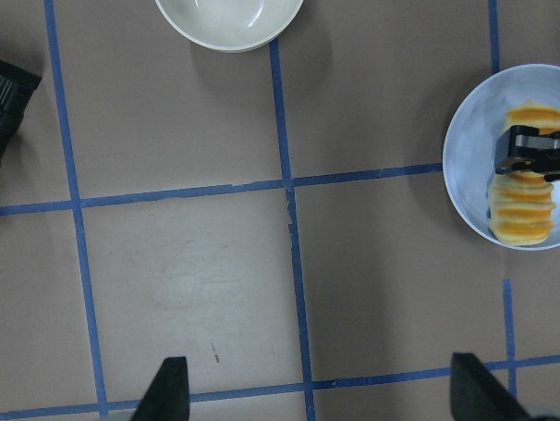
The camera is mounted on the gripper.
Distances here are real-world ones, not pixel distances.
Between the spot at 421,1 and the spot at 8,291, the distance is 57.0 cm.
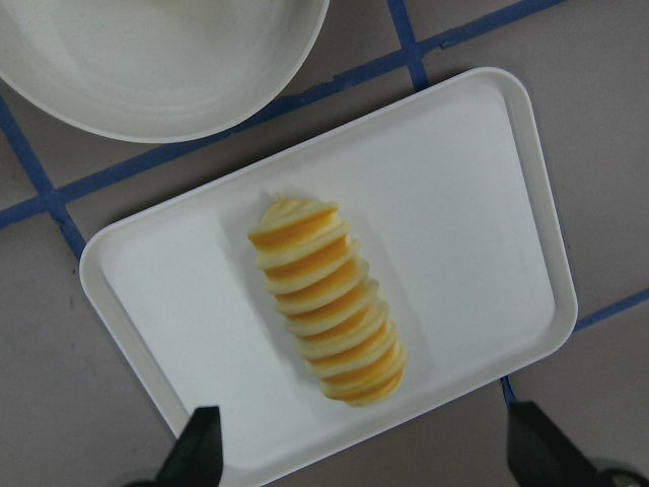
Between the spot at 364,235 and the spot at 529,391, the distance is 19.7 cm.
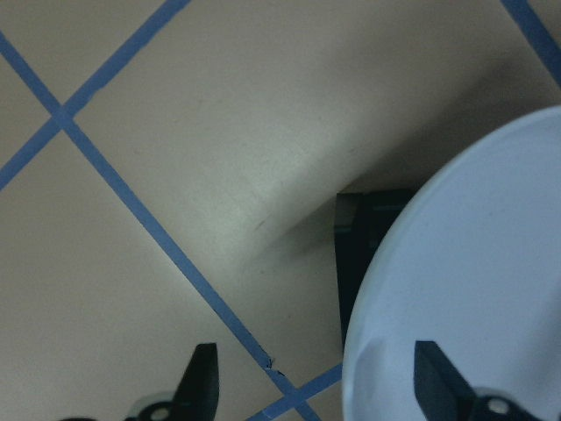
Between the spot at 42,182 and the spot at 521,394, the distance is 30.4 cm.
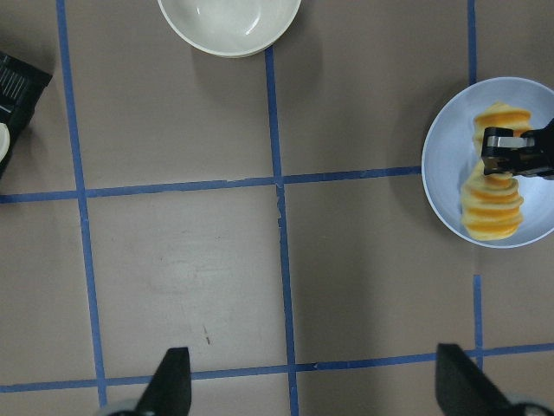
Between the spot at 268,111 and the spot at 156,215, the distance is 18.7 cm.
